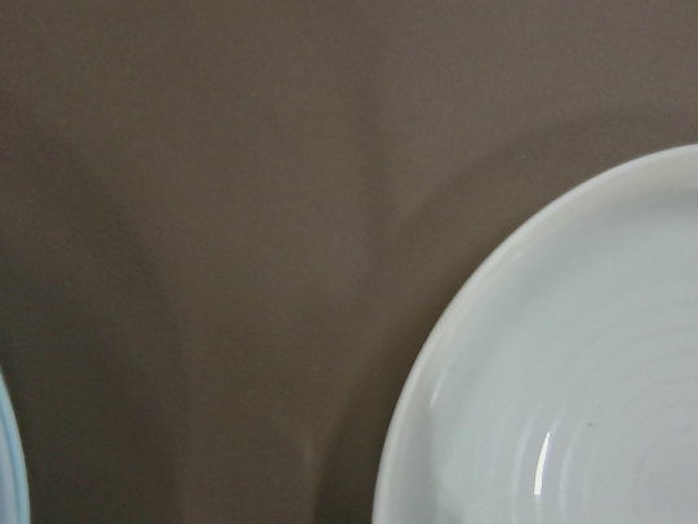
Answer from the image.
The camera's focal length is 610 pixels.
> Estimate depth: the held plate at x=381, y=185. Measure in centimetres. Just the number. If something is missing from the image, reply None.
None
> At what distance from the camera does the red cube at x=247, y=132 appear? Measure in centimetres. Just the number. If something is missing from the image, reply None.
None
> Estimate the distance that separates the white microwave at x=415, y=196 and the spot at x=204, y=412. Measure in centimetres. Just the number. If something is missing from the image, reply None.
None
